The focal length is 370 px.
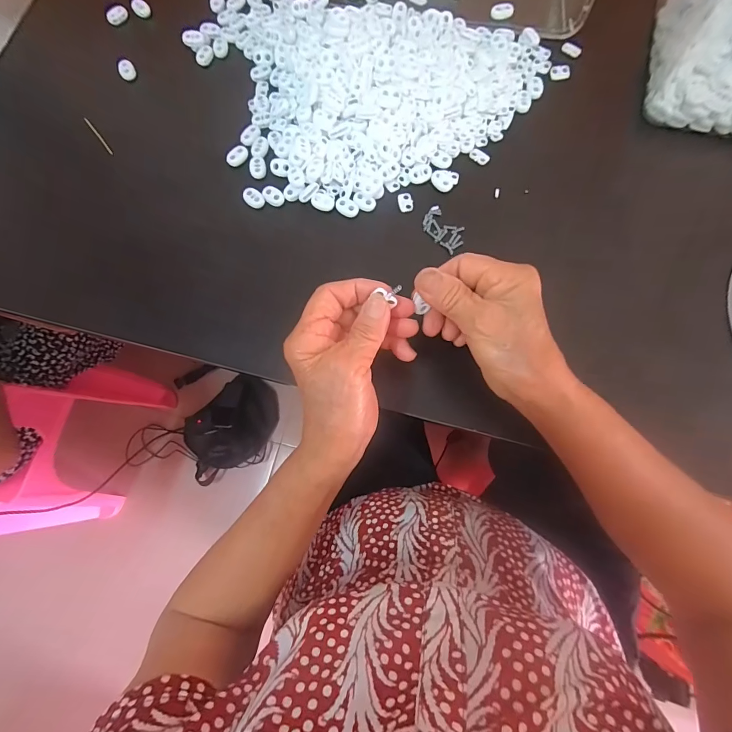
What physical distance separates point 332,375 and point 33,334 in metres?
0.772

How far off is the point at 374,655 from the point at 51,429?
2.847 ft

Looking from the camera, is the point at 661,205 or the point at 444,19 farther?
the point at 444,19

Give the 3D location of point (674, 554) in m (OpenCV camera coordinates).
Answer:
(0.193, 0.118, 0.231)

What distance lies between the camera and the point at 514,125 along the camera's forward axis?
36.4cm

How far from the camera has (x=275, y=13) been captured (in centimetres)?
39.9

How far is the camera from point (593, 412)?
0.228 metres

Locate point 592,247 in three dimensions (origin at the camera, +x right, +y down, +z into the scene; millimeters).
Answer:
(195, -102, 319)

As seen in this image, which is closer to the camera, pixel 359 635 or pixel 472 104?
pixel 359 635

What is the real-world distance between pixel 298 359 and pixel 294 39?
35.1cm

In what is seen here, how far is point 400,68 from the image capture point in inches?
13.85

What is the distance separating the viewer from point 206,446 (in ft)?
3.483

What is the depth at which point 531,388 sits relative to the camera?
0.753 ft

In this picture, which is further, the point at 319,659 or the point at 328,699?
the point at 319,659

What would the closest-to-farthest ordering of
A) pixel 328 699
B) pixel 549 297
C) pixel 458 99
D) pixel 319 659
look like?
1. pixel 328 699
2. pixel 319 659
3. pixel 549 297
4. pixel 458 99

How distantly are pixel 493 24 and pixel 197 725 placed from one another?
0.617 metres

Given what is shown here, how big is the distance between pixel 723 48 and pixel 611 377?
0.327 m

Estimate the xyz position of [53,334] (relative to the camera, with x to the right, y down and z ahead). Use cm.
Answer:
(-60.1, -6.0, 71.2)

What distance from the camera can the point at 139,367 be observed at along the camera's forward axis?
39.41 inches

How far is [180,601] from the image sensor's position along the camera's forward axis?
0.932 ft

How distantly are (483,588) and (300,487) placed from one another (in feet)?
0.547

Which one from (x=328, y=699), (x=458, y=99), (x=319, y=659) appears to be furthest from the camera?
(x=458, y=99)

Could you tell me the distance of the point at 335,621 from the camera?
0.774 ft
